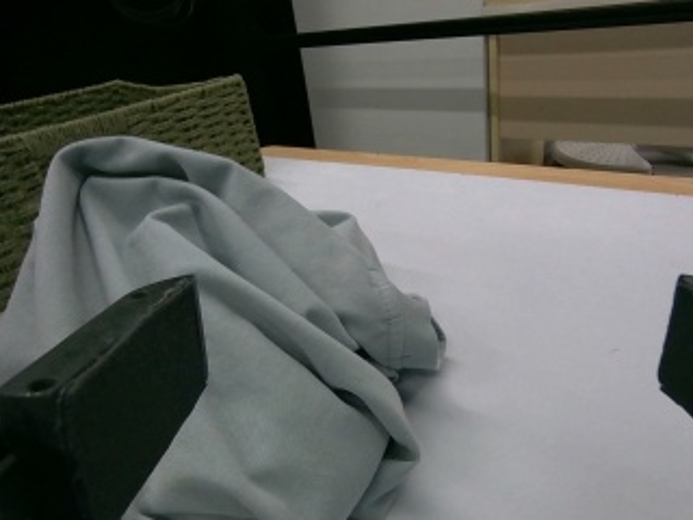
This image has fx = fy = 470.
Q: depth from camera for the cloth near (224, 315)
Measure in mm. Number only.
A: 180
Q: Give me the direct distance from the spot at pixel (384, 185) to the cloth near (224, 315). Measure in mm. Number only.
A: 351
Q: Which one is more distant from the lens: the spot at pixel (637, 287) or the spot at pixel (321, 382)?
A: spot at pixel (637, 287)
